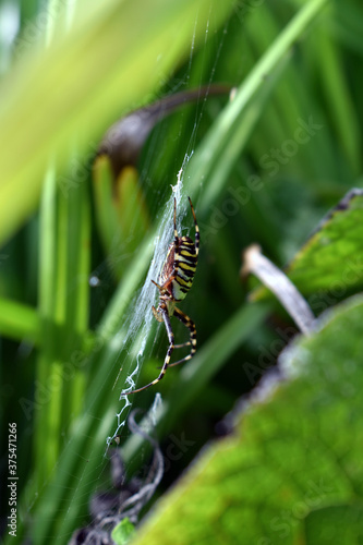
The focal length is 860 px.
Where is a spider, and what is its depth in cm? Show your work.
Position in the image: (177, 291)
Opposite edges: (153, 385), (188, 197)
Size in the image = sqrt((188 - 153)^2 + (385 - 197)^2) = 191 px
Physical size: about 3.6 cm
Depth = focal length * physical size / size in the image = 860 * 3.6 / 191 = 16.2 cm
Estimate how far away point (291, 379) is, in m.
0.114
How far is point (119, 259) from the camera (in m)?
0.206
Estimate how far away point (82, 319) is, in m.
0.198
